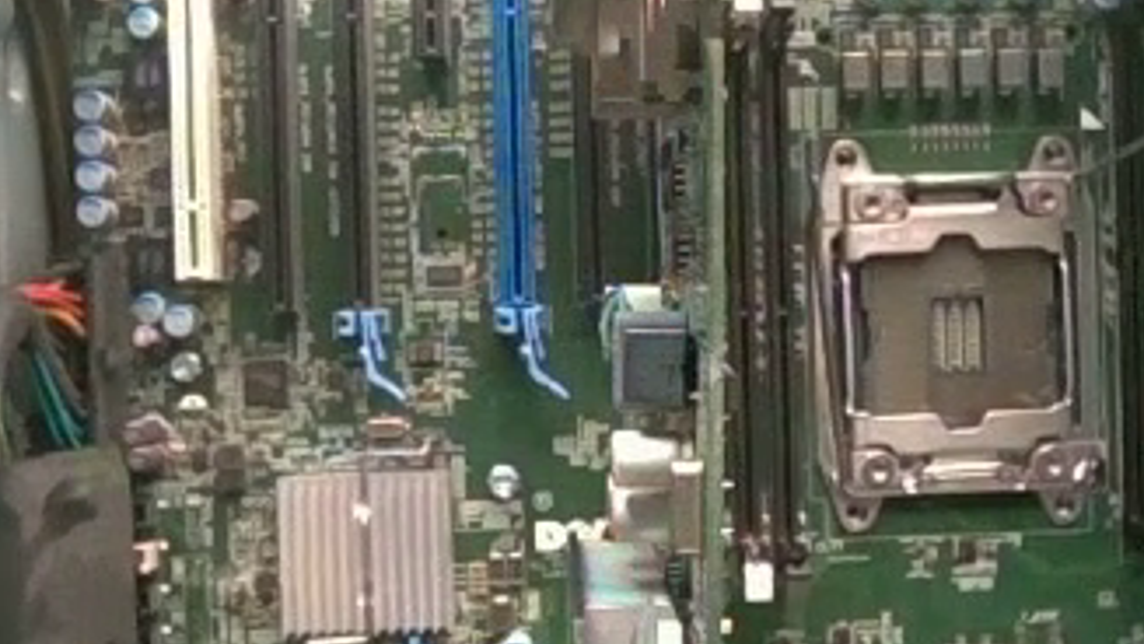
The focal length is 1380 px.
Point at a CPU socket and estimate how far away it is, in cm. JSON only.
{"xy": [953, 316], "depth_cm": 36.3}
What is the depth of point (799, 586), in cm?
36.2
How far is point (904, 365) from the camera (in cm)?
36.2
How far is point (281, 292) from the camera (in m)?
0.36
